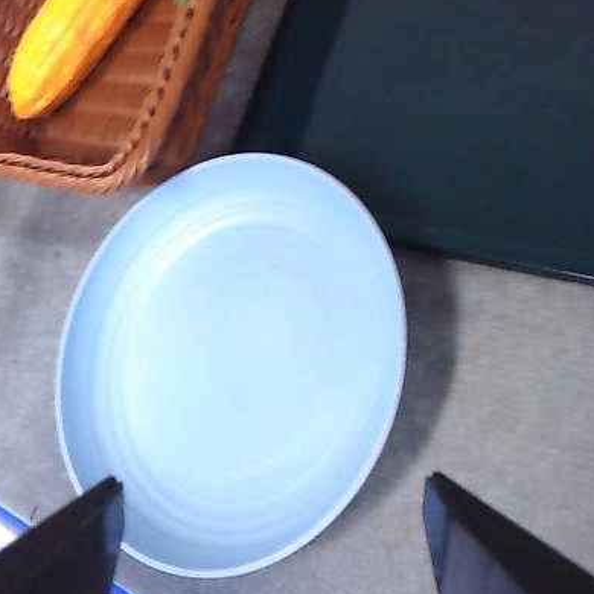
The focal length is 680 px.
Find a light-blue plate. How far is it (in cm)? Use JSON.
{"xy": [232, 363], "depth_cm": 34.6}
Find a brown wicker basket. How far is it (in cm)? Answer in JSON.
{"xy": [136, 143], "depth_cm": 33.9}
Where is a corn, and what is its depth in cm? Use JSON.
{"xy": [89, 5], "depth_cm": 41.7}
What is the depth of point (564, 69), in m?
0.292
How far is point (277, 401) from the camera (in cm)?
32.6
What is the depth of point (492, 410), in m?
0.273
